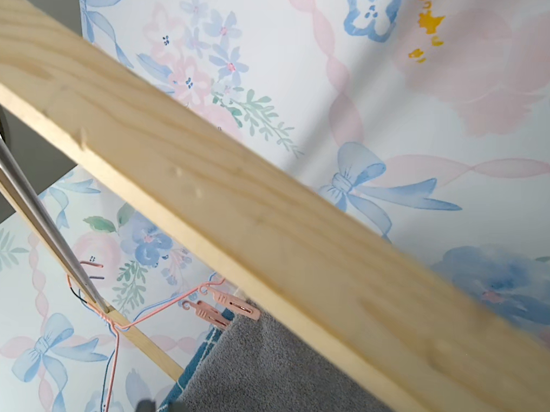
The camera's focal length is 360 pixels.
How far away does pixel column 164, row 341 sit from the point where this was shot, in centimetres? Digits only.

76.7

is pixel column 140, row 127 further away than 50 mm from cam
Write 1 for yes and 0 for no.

1

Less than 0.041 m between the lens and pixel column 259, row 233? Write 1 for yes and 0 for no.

0

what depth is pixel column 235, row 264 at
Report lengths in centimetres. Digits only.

7.2

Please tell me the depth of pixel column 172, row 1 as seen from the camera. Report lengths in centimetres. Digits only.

53.1

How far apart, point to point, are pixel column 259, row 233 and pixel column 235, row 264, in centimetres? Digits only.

0.8

